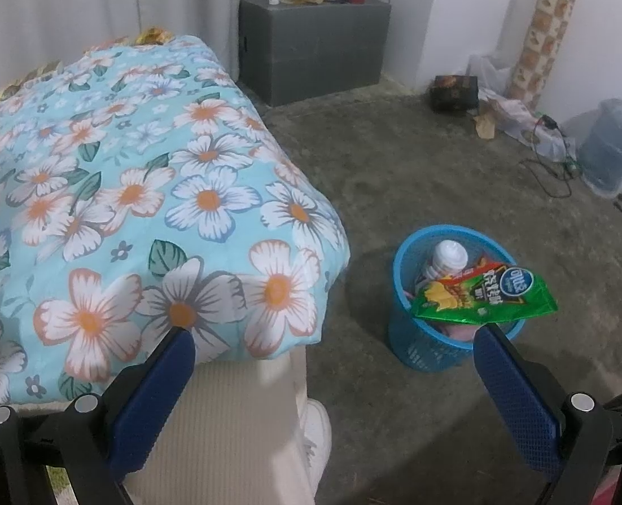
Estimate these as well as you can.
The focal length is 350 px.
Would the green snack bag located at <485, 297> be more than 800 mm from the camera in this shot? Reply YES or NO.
NO

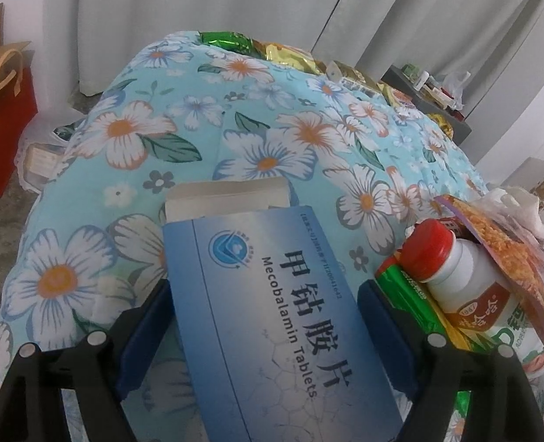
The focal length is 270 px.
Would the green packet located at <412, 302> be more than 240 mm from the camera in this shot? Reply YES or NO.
NO

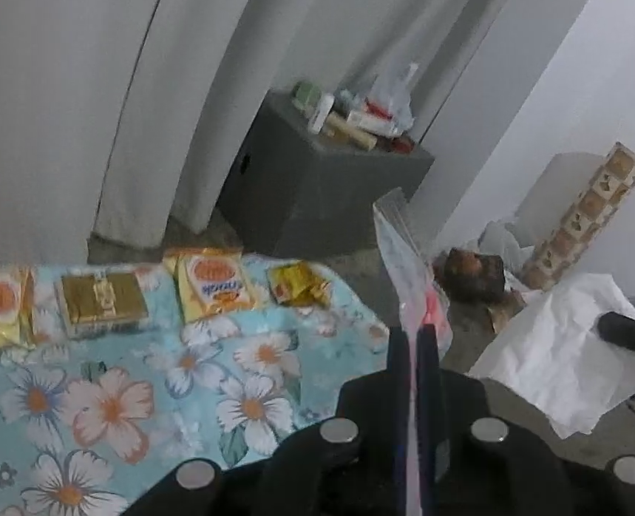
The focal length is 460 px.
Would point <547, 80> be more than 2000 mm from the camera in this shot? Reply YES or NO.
NO

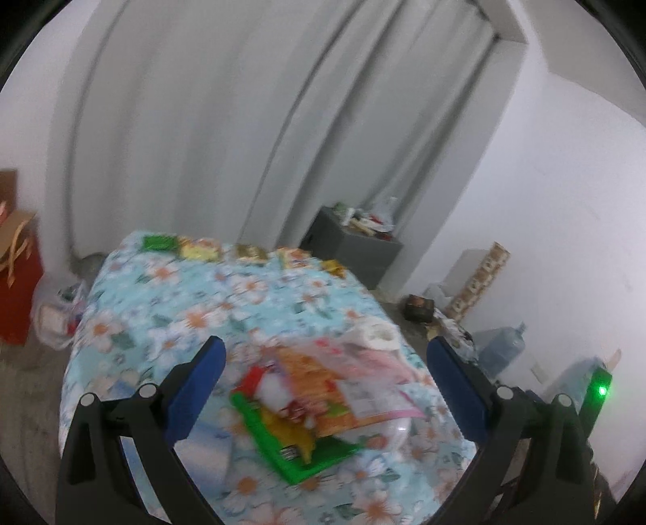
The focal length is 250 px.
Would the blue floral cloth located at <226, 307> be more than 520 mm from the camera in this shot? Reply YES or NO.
NO

